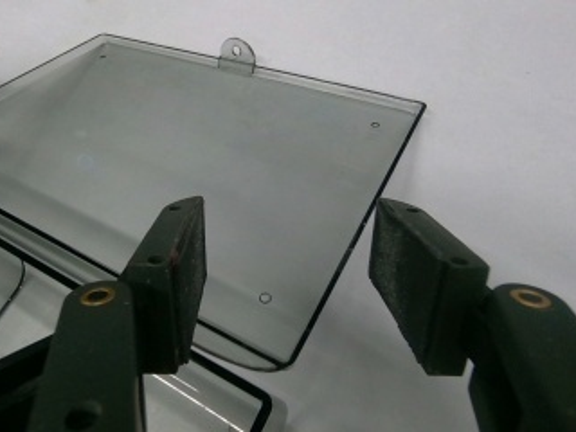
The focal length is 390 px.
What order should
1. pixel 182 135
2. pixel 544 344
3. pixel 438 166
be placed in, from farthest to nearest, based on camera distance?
1. pixel 182 135
2. pixel 438 166
3. pixel 544 344

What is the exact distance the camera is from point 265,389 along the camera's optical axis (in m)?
0.125

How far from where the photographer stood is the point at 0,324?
14.7 cm

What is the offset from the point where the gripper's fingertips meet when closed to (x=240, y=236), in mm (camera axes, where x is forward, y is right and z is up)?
(38, -18, -2)

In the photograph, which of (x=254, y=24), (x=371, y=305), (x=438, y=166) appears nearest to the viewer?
(x=371, y=305)

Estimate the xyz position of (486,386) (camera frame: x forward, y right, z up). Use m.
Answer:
(0.063, 0.031, -0.026)

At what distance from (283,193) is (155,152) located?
65 millimetres

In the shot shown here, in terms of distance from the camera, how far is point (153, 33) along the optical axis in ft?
0.710

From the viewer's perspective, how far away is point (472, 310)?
71 millimetres

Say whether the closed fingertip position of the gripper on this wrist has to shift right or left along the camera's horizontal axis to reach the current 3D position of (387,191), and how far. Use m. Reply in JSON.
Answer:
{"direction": "right", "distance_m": 0.038}

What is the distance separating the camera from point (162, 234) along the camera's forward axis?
73 millimetres

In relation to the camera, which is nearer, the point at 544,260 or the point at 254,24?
the point at 544,260

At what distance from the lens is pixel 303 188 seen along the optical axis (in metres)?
0.158

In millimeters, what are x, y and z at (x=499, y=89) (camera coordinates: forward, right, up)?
(167, 86, 52)

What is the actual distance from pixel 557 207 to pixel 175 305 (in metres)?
0.136

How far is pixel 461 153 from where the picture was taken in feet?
0.510

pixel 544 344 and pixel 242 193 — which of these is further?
pixel 242 193

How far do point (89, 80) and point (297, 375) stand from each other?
187 millimetres

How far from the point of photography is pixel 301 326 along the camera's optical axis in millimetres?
133

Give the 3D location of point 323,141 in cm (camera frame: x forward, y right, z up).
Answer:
(16.7, 1.4, 3.1)

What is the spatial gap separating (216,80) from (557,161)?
0.484ft

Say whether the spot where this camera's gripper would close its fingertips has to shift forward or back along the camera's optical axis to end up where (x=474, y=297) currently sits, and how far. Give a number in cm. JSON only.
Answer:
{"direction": "back", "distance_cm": 4.1}

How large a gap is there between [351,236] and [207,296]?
0.187 ft

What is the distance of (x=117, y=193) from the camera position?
0.554ft

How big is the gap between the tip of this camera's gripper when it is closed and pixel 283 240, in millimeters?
36

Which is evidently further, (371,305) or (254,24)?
(254,24)

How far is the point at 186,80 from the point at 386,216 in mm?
144
